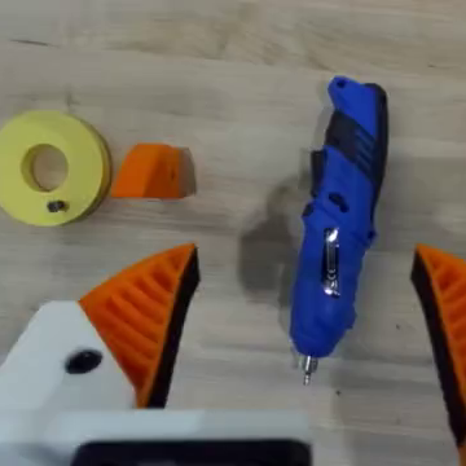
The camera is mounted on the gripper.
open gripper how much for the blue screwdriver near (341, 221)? 5.4 cm
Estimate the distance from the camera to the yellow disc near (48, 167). 37.3 cm
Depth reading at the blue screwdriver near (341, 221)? 33.3 cm
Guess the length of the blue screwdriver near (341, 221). 20.1 cm
